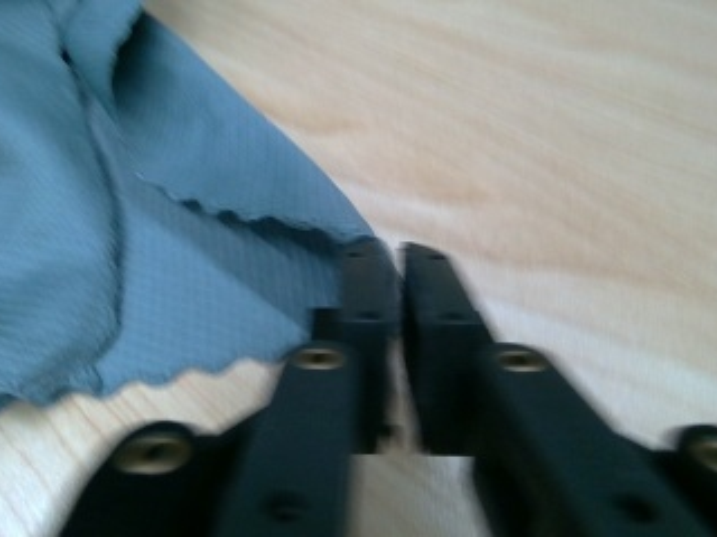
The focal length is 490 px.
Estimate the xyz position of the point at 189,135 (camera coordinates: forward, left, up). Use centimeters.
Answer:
(13.5, 4.7, 3.7)

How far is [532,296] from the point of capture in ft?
0.434

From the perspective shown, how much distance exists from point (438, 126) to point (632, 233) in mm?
71

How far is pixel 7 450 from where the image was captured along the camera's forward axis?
109 millimetres

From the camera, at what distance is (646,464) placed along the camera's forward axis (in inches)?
2.06

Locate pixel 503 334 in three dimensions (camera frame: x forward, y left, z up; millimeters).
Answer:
(126, -37, -17)

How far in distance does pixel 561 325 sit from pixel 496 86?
0.323 feet

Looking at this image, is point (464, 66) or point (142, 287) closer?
point (142, 287)

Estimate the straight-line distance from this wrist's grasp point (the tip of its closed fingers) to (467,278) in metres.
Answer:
0.033

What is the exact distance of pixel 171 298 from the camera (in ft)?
0.343

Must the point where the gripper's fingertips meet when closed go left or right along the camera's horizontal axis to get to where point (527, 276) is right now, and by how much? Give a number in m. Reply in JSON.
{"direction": "right", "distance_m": 0.040}

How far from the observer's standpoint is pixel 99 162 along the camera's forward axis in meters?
0.128

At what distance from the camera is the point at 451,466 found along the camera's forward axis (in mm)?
107

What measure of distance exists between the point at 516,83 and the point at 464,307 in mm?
133

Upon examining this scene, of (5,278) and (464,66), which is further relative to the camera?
(464,66)

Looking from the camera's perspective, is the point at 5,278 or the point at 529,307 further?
the point at 529,307

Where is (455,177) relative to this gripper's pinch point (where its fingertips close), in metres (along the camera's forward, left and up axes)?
(0.043, -0.024, 0.037)

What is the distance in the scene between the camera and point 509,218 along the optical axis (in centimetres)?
14.7

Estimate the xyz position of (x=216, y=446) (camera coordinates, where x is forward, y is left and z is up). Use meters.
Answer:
(0.060, 0.018, -0.022)

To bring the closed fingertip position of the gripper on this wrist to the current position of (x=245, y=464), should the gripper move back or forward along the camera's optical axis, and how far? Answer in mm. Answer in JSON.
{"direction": "back", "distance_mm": 60}

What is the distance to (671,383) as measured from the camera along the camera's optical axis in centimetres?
11.9

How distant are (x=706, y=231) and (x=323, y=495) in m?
0.148

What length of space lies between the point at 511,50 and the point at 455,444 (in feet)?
0.557

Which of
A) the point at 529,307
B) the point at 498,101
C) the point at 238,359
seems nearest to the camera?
the point at 238,359

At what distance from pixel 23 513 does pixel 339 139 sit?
132 millimetres

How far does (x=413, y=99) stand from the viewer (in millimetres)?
176

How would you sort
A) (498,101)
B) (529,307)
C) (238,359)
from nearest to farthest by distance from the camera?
(238,359)
(529,307)
(498,101)
